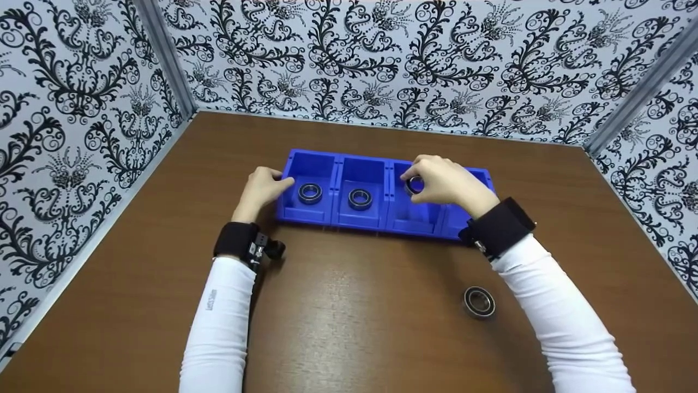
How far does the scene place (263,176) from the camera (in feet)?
1.72

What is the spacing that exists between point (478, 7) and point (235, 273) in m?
0.69

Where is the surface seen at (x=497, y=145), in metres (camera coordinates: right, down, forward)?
(0.450, -0.145, 0.853)

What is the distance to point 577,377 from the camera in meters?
0.31

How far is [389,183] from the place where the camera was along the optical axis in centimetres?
57.2

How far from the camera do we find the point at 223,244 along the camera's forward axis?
44.0cm

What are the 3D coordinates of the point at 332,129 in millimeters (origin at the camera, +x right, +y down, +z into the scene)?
(-43, -194, 860)

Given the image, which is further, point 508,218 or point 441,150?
point 441,150

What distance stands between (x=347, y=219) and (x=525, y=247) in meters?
0.30

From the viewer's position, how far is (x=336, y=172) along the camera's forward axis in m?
0.58

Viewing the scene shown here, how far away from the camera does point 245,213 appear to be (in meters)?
0.46

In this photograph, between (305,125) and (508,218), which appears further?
(305,125)

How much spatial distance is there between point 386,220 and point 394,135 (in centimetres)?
37.4

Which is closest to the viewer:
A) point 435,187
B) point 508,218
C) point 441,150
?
point 508,218

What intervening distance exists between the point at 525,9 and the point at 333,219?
59.2 centimetres

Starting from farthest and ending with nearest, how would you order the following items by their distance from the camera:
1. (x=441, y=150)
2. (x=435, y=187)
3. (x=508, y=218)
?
(x=441, y=150), (x=435, y=187), (x=508, y=218)

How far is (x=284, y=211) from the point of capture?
558 mm

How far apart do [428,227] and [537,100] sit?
506 mm

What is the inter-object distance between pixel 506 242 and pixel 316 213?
1.071 ft

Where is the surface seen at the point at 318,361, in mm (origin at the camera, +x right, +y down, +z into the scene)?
(-42, 244, 417)

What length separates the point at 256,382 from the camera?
39.4 centimetres

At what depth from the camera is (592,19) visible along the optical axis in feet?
1.99
